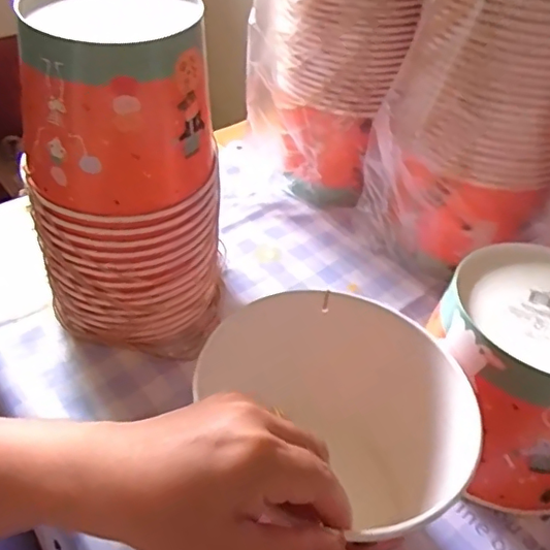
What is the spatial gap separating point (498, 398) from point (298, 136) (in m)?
0.37

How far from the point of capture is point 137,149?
39.8cm

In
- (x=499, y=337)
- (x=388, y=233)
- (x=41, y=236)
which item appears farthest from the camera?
(x=388, y=233)

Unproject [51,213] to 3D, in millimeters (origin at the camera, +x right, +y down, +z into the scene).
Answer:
(-177, -49, 437)

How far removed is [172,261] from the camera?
48.4 centimetres

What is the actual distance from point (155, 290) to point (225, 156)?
335mm

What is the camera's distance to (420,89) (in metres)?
0.51

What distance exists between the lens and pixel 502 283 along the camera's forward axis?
1.454 ft

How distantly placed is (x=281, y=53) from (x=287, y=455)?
19.35 inches

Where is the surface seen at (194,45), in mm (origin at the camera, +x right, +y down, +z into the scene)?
(-57, -160, 391)

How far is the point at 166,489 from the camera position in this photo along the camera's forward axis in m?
0.25

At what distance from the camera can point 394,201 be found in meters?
0.61

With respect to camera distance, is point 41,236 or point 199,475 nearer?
point 199,475

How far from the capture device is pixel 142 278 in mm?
478

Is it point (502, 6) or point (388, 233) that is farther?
point (388, 233)

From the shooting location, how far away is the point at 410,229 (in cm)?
62.5

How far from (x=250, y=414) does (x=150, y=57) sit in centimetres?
24.3

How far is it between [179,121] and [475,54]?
0.789 ft

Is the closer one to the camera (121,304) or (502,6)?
(502,6)

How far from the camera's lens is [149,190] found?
1.389ft

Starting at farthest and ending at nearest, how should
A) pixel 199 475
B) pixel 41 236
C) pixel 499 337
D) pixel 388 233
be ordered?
1. pixel 388 233
2. pixel 41 236
3. pixel 499 337
4. pixel 199 475

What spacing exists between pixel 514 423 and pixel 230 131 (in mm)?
570

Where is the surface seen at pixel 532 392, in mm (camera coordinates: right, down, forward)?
(161, 73, 386)
